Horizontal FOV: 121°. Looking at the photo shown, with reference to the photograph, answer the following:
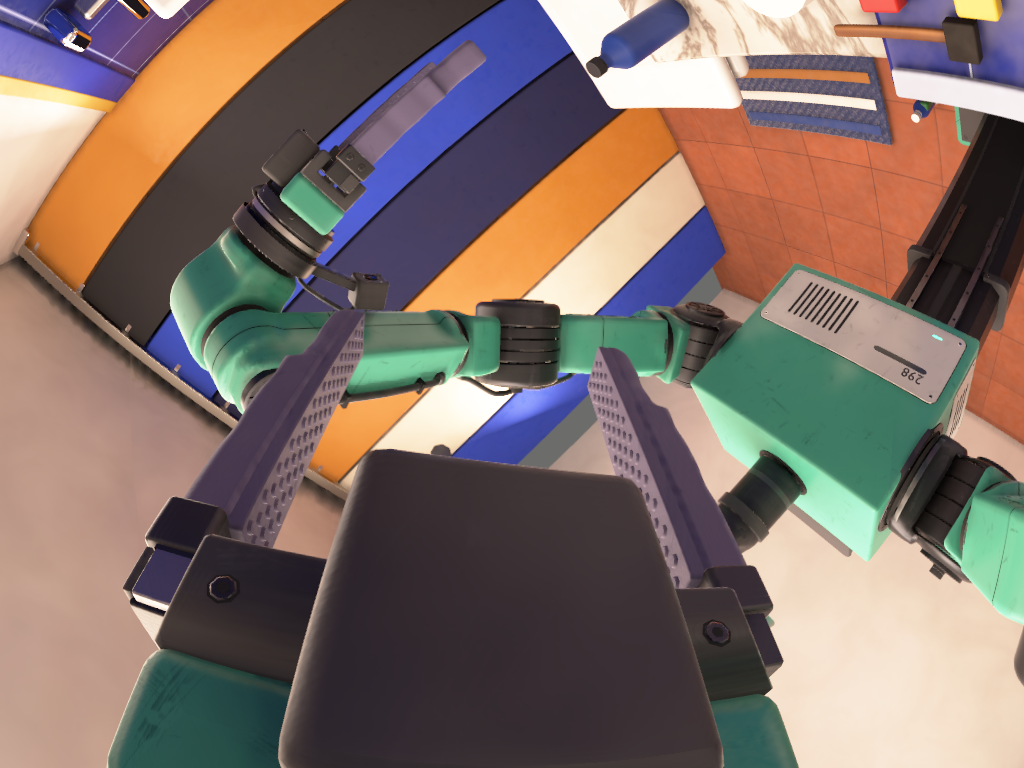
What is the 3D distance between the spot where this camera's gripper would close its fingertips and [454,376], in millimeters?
281

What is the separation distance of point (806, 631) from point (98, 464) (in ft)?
9.030

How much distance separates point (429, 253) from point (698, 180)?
5.013ft

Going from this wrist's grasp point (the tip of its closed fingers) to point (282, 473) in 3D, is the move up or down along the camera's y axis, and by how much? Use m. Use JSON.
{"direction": "down", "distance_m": 0.030}

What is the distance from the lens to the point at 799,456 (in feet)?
1.255

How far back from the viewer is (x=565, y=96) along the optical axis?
1909mm

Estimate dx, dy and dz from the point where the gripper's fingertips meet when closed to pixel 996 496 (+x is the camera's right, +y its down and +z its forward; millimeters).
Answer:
(345, 89, 41)

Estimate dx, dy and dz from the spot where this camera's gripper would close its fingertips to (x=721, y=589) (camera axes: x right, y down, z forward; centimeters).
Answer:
(4.4, 4.4, -10.1)

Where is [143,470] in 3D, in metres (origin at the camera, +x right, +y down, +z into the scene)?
(-1.254, 0.294, 1.306)

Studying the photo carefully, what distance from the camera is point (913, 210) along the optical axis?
1.278 m

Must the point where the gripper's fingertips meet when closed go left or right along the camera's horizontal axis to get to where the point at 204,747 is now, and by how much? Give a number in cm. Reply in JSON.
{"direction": "left", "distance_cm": 2.0}

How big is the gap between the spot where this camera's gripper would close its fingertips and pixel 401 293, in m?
1.949

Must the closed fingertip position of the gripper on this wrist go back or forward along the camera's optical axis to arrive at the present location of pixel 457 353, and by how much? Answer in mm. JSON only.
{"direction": "forward", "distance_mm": 245}

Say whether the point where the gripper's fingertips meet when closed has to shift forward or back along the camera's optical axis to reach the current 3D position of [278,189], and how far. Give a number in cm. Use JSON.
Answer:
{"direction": "forward", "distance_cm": 9.9}

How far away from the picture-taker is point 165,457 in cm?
146.2

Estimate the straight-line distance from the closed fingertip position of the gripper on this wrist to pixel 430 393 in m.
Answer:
2.166

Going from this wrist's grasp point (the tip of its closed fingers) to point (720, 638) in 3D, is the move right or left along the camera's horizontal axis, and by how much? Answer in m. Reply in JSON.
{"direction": "right", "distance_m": 0.041}

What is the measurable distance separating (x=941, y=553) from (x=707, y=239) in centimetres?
266.4

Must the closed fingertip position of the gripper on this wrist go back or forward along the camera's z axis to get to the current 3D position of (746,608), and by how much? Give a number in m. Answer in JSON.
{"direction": "back", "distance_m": 0.094}

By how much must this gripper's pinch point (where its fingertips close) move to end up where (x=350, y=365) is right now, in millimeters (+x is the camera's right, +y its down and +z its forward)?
(-40, 6, -19)
